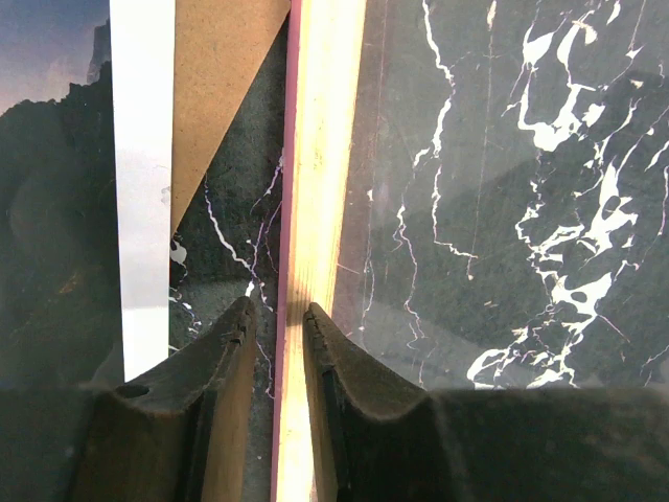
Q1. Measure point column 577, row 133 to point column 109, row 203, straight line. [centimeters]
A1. About 15.8 cm

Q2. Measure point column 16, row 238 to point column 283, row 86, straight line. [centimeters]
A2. About 9.6 cm

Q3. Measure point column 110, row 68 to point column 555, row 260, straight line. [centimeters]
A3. About 17.6 cm

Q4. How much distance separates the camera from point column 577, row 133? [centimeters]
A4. About 16.4 cm

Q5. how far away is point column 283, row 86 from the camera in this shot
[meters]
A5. About 0.132 m

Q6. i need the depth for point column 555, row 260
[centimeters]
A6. About 19.3 cm

